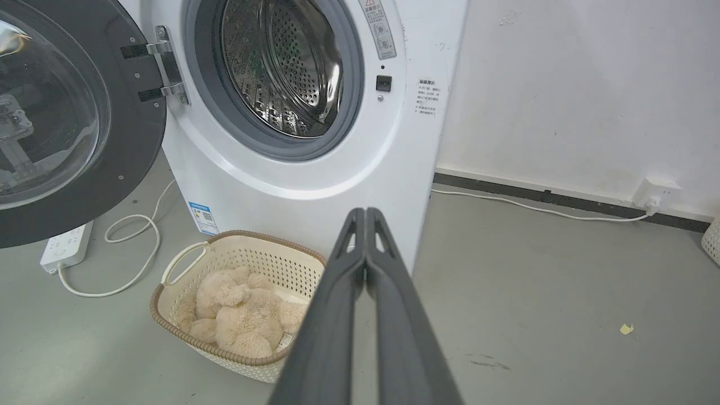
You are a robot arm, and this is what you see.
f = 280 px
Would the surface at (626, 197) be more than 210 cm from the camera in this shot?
no
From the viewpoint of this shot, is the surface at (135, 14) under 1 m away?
yes
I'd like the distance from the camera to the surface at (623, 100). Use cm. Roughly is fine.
I'd estimate 73 cm.
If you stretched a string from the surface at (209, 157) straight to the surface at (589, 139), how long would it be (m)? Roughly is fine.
Just about 1.04 m.
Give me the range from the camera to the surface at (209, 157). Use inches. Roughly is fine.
It's about 23 in away.
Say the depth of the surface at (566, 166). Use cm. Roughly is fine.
Maybe 88 cm.
